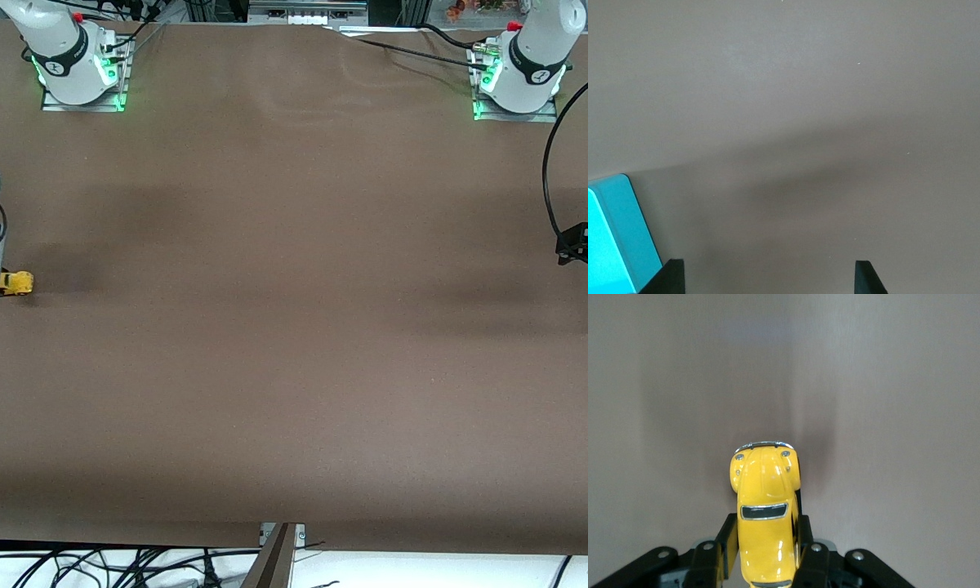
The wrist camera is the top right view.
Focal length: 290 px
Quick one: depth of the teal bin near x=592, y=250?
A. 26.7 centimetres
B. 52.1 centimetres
B
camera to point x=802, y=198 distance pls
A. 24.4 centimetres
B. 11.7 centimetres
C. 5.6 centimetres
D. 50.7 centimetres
D
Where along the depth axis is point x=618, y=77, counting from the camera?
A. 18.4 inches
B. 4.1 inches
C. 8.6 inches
A
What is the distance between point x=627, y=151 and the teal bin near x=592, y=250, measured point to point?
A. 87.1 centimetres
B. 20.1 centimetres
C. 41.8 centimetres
B
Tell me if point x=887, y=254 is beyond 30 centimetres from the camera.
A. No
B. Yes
B
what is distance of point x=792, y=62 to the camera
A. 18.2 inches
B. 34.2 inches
A
